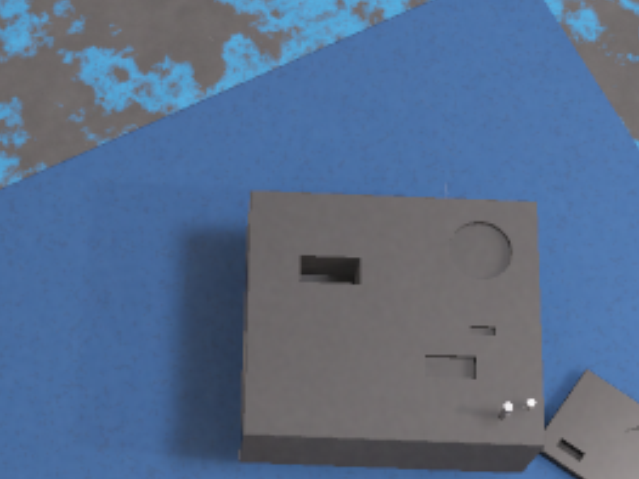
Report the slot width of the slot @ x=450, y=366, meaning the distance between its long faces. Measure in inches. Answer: 0.6 in
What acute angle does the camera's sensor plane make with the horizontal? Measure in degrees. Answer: 24 degrees
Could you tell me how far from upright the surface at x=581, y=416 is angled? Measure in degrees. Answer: 90 degrees
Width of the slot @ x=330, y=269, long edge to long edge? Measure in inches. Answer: 0.7 in
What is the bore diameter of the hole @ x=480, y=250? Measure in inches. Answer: 1.5 in
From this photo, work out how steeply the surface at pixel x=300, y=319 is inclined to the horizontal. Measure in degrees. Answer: 0 degrees
